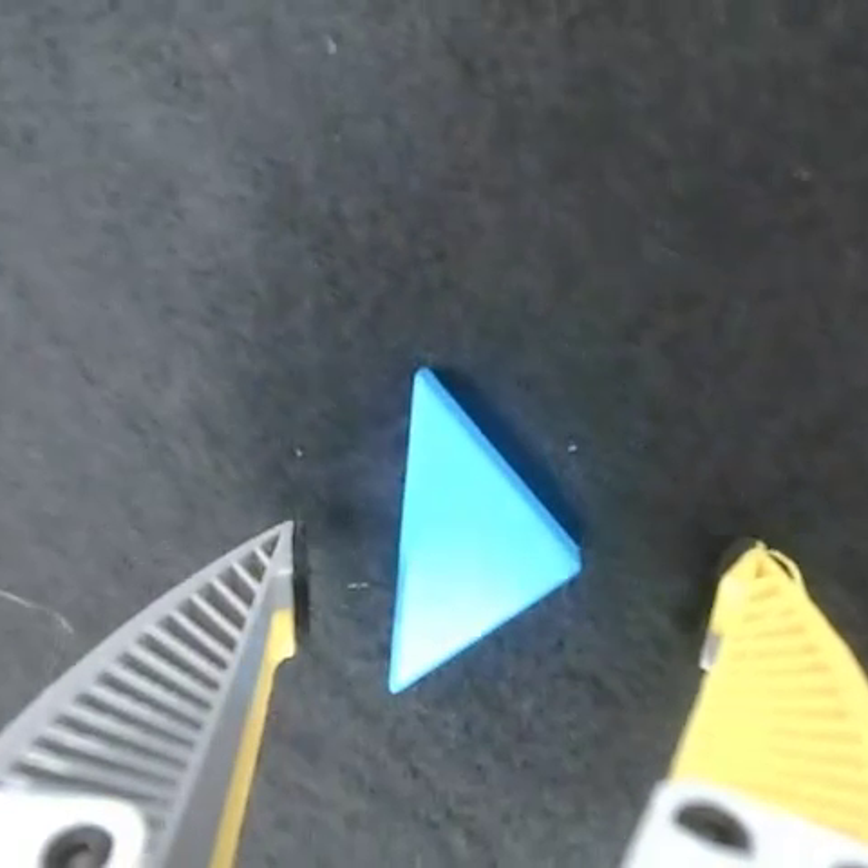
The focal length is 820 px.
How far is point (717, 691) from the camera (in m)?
0.091
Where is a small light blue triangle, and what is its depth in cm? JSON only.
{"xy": [472, 525], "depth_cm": 11.1}
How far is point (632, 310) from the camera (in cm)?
10.4
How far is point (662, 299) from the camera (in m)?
0.103
